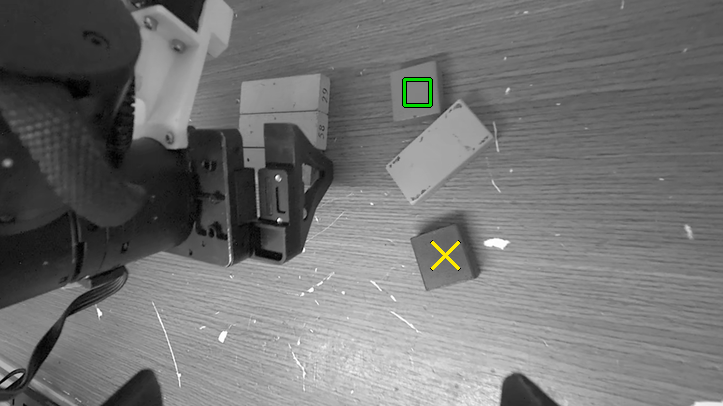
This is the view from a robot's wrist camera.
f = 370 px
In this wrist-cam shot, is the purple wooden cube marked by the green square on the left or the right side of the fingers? Right, judging by the image.
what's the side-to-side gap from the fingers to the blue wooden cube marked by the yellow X Best guess: 6.7 centimetres right.
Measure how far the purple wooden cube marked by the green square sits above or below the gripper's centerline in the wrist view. Nudge it 3.2 centimetres up.
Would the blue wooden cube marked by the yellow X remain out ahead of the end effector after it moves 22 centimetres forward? no
